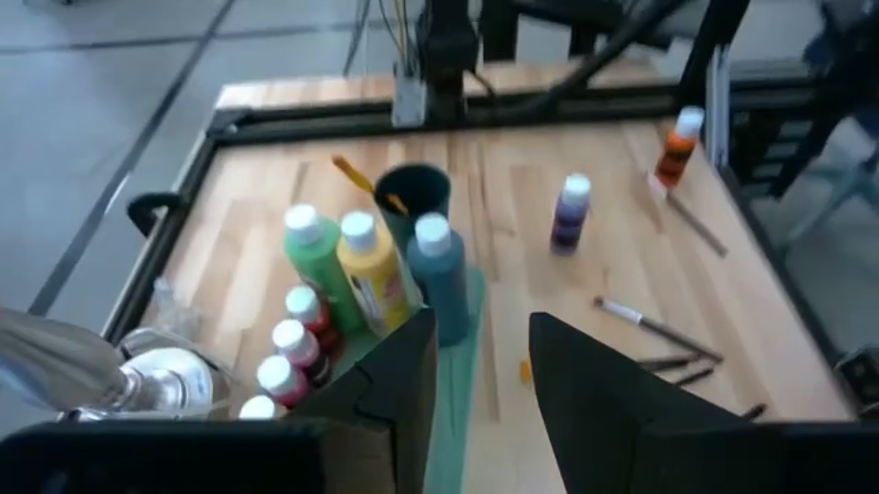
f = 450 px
Lateral offset direction of the yellow bottle at column 364, row 249 relative to the TCP: left or right? left
how much further forward from the fingertips to the paintbrush at column 361, row 179 0.402 m
Compute the distance along the gripper's forward axis from the finger tips to the yellow bottle at column 364, row 249. 0.247 m
by how far is the pink paint bottle at column 282, row 379 above or below the gripper axis in the wrist cam image 0.160 m down
